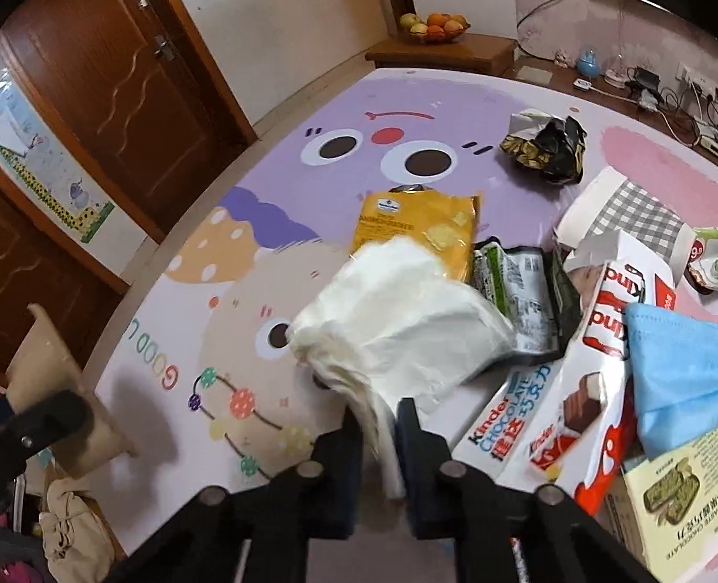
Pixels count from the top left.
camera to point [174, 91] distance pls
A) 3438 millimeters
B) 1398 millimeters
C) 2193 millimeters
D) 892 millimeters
B)
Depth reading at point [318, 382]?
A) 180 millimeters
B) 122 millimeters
A)
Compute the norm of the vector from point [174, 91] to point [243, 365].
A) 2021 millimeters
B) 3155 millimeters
A)
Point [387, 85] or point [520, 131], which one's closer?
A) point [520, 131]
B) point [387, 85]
A)
